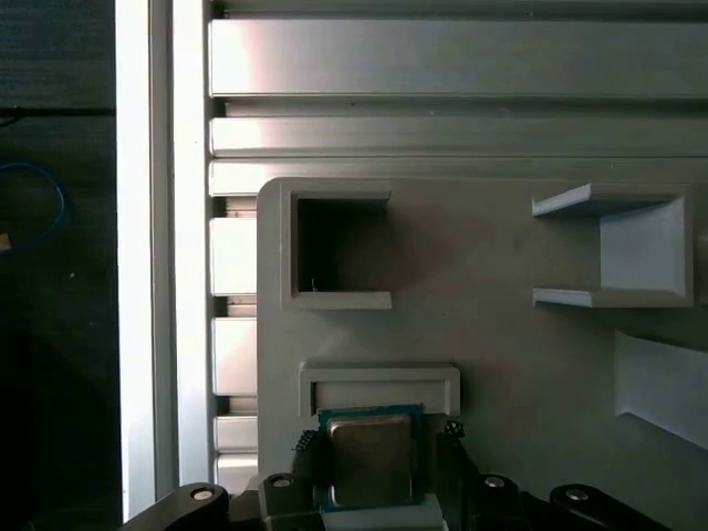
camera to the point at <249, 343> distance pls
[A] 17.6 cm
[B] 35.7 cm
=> A
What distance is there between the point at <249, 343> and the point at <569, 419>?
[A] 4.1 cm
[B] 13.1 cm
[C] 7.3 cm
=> B
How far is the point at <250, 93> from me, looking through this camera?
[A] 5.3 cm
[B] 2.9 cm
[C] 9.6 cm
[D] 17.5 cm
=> D
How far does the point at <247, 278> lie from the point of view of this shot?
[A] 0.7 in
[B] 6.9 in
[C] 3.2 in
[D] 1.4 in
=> B
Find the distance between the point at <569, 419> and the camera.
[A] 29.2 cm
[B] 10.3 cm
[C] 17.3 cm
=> C
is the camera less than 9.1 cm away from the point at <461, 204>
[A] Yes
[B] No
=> B
